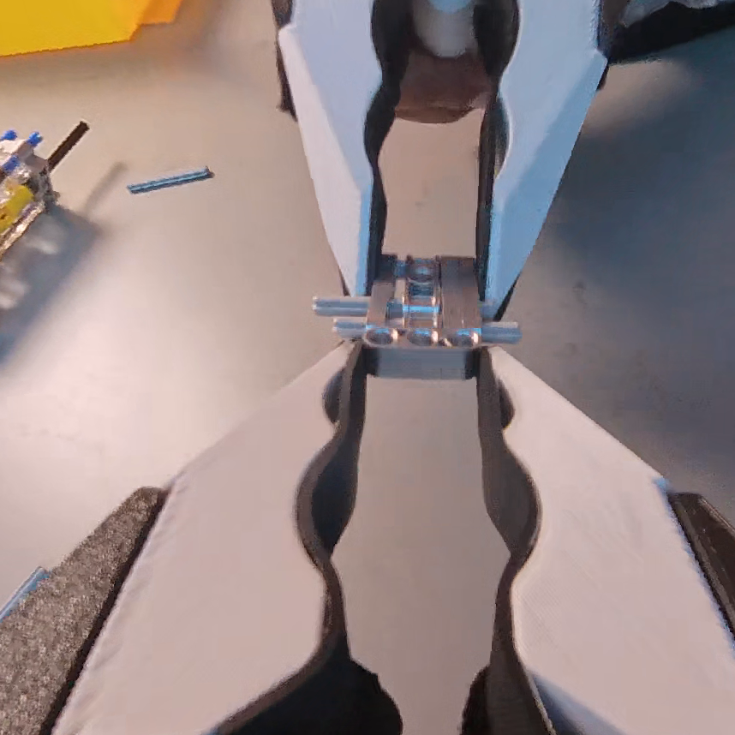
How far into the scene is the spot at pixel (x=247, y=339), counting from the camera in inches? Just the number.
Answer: 10.8
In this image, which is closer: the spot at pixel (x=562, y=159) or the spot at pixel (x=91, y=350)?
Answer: spot at pixel (x=562, y=159)
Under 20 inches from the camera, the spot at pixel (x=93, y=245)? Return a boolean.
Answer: true
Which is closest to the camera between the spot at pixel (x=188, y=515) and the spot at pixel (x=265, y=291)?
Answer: spot at pixel (x=188, y=515)
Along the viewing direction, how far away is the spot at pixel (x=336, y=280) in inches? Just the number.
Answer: 11.0
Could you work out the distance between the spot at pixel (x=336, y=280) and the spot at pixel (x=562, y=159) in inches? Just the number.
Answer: 5.3
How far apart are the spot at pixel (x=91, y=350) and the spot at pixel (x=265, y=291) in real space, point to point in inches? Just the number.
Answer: 2.9
